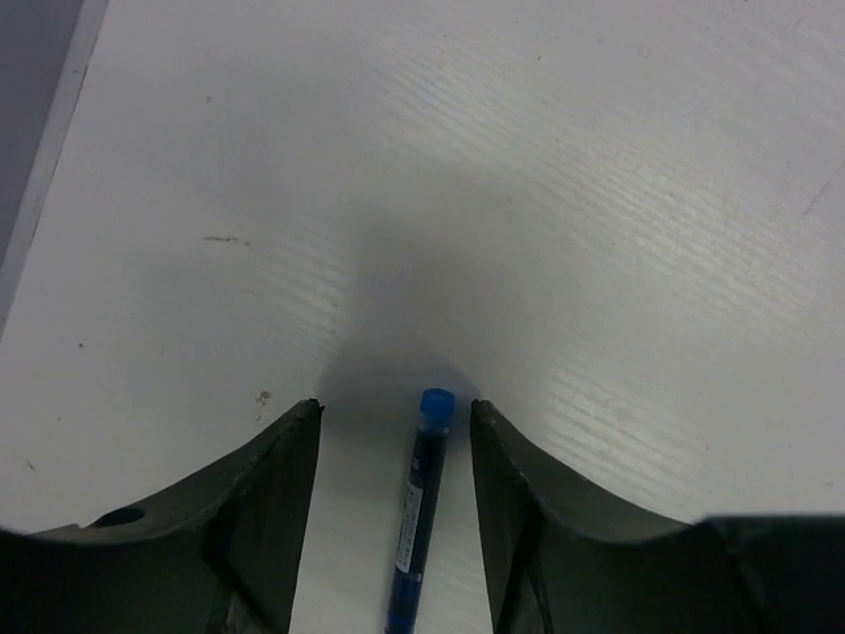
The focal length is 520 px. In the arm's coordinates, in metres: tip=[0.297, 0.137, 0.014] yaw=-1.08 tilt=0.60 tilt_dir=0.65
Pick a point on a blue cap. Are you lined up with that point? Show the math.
Blue cap: pixel (439, 402)
Where the gripper would land if lowered straight down: (403, 402)
Offset right in the picture ≈ 0.011 m
Offset up in the picture ≈ 0.003 m
Picture right, in the arm's axes = (cos(yaw), sin(yaw)) = (cos(-1.08), sin(-1.08)) = (0.471, -0.882)
Picture up, in the arm's axes = (-sin(yaw), cos(yaw)) = (0.882, 0.471)
Move = offset right · picture right + offset up · picture up = 0.011 · (0.471, -0.882) + 0.003 · (0.882, 0.471) = (0.008, -0.008) m
Target = tip + move = (0.297, 0.137) + (0.008, -0.008) = (0.305, 0.129) m
Distance to move = √(0.008² + (-0.008)²) = 0.011 m
Lined up (within 0.02 m)? 0.011 < 0.02, so yes
